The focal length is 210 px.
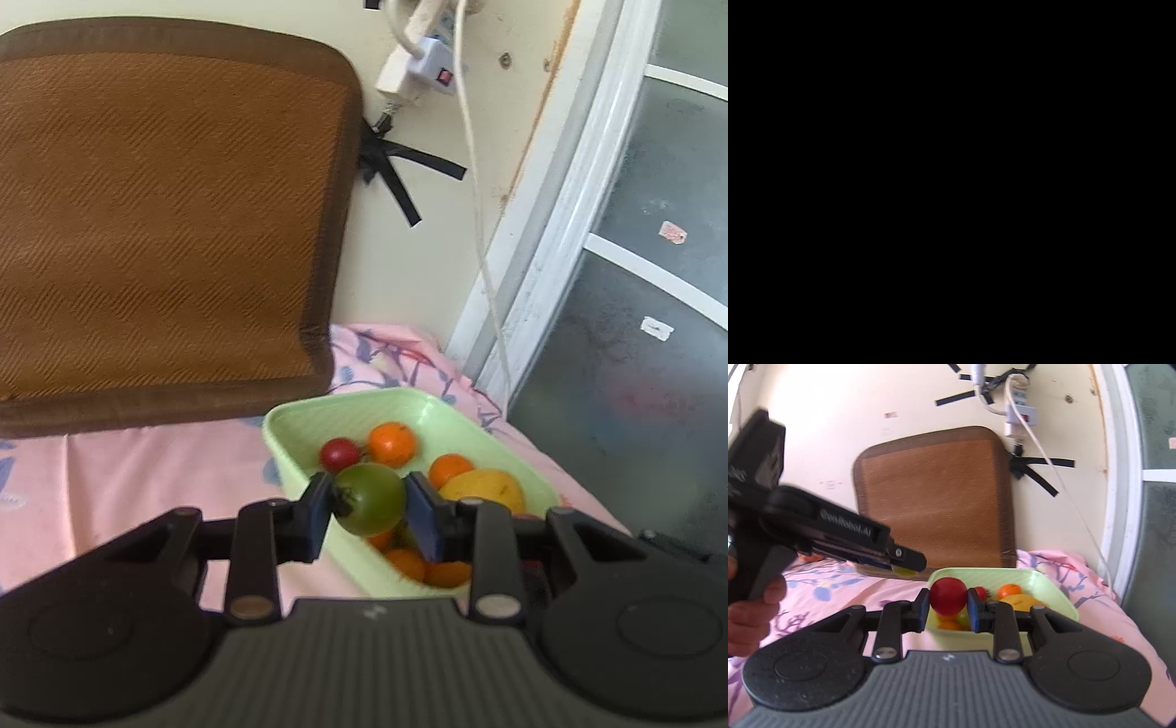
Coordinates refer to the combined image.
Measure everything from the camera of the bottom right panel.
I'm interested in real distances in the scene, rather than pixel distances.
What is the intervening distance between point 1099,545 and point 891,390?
2.238 ft

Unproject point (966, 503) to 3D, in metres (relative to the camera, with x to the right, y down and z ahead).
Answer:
(0.045, -0.088, 0.454)

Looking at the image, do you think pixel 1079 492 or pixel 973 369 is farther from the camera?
pixel 1079 492

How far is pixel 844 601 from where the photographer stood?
312mm

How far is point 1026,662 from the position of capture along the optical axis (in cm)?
5.2

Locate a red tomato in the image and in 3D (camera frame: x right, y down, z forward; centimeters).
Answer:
(948, 596), at (0.1, 3.2, 12.7)

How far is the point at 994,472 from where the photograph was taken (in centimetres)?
42.8

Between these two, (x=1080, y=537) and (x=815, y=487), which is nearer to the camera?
(x=1080, y=537)

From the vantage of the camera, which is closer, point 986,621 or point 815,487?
point 986,621

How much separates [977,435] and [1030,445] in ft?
0.412

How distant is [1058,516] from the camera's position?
447mm

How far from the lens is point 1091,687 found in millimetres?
35

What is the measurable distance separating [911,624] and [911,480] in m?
0.424

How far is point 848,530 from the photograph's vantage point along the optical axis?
0.107 metres

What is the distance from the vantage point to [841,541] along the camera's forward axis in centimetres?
11.0

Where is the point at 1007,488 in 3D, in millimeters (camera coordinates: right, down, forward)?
(134, -120, 431)

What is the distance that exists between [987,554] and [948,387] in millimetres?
424

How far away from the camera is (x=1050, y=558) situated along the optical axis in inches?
17.35
